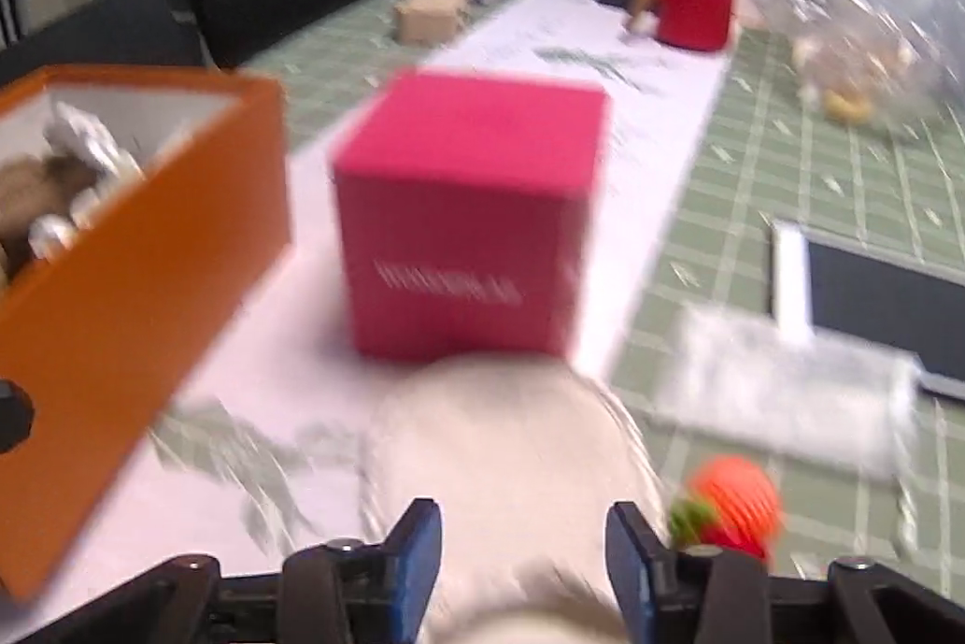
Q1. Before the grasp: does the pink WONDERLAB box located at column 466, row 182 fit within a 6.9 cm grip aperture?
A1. No.

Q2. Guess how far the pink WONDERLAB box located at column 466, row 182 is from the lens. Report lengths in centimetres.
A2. 28.9

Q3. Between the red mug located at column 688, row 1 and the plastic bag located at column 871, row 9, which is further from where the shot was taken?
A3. red mug

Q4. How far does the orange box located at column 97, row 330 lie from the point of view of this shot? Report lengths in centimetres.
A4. 26.3

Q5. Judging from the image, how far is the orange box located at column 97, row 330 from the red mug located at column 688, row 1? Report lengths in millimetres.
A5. 707

